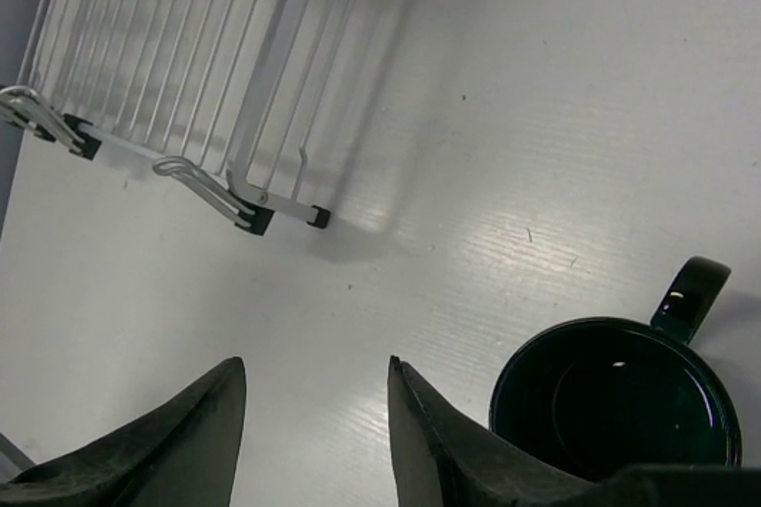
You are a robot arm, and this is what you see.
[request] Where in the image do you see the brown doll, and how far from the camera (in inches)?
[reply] brown doll not visible
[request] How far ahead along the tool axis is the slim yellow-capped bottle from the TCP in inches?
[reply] no slim yellow-capped bottle visible
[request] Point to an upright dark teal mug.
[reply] [616, 400]
